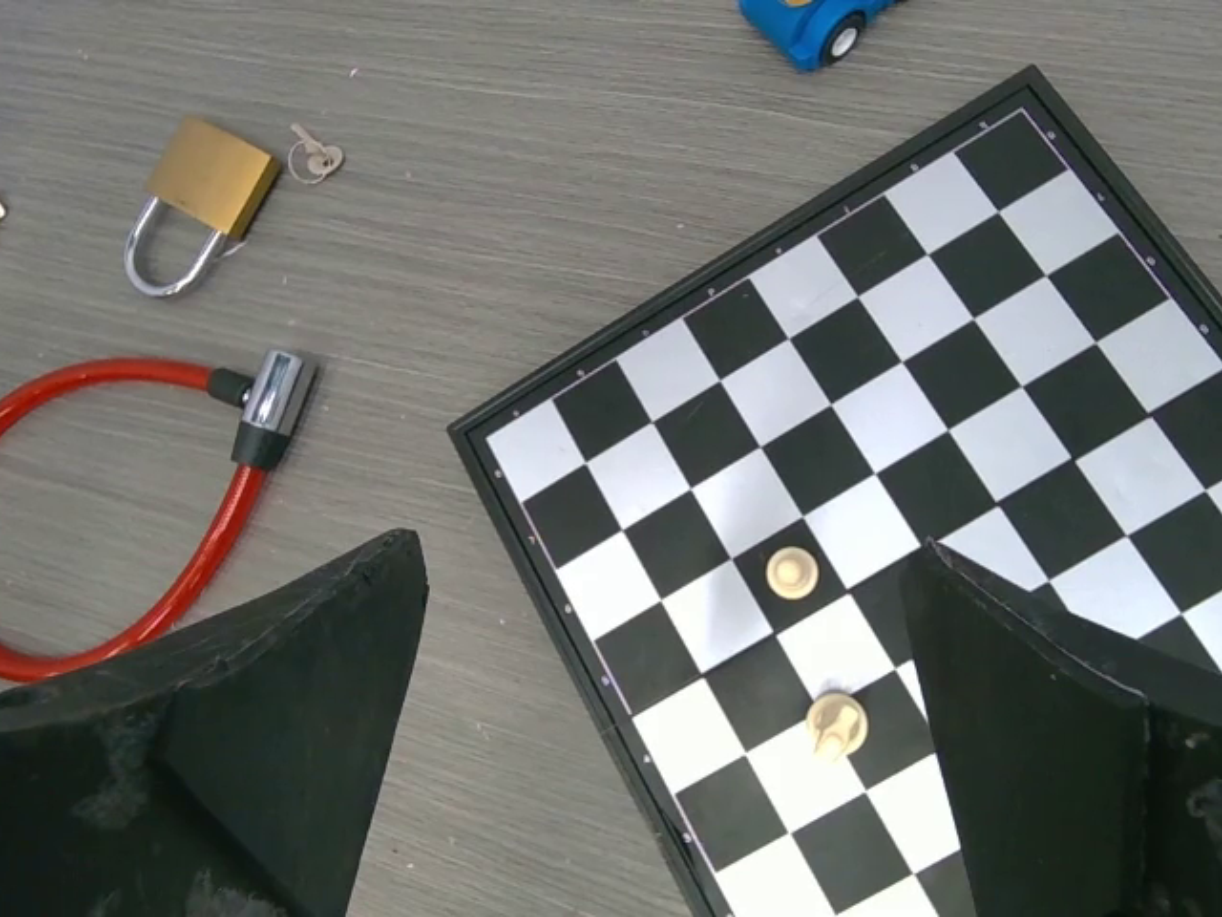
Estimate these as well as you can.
1. If one arm comes in from the left edge of the photo and another from the right, which arm is farther from the black-and-white chessboard @ (957, 367), right or left?
Left.
2. Suppose the image is cut in two down the middle and only the right piece is saved. Is the part of the black-and-white chessboard @ (957, 367) in the saved piece?
Yes.
3. If the robot shifts sideways to the camera's right, does it go away from or toward the brass padlock?
Away from.
